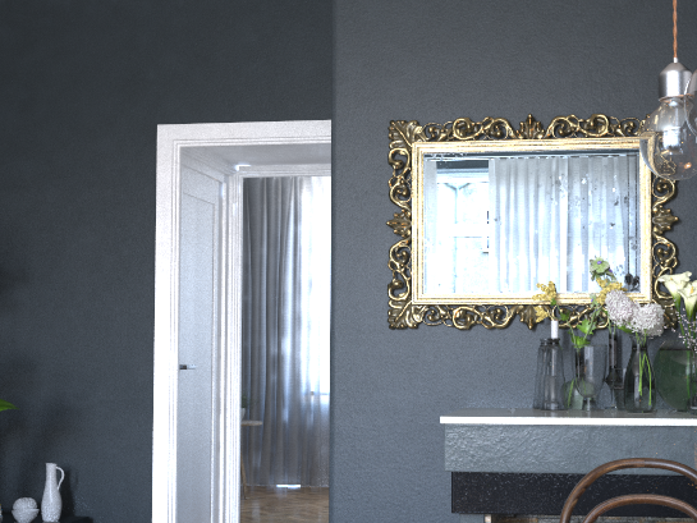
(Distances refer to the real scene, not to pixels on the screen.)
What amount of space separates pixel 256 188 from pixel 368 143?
615 cm

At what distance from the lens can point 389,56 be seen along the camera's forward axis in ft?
14.0

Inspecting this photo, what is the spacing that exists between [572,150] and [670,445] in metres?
1.21

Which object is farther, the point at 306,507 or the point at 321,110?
the point at 306,507

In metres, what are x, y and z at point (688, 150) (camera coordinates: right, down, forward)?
(0.50, -0.16, 1.63)

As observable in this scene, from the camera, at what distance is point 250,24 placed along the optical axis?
5611mm

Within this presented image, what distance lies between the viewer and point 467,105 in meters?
4.18

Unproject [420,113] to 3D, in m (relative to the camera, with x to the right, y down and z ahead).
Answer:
(0.27, -0.55, 4.22)

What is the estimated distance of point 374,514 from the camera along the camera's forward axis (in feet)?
13.6

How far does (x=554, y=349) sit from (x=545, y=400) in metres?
0.18

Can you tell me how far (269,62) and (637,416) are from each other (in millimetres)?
2847

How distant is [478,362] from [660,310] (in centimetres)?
69

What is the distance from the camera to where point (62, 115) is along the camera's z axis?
19.0ft

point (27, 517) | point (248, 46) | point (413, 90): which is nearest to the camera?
point (413, 90)

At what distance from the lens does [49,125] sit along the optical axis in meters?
5.80

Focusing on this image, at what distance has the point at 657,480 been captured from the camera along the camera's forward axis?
3358mm

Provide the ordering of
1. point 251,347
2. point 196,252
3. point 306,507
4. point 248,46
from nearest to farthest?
point 248,46 < point 196,252 < point 306,507 < point 251,347

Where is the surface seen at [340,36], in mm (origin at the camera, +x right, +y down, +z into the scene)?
(-26, -844, 4313)

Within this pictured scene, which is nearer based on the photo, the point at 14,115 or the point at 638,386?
the point at 638,386

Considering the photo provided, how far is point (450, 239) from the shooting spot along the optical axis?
163 inches

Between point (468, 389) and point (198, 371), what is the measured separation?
2.33 metres

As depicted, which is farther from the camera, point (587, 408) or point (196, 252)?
point (196, 252)

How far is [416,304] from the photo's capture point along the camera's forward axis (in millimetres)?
4127
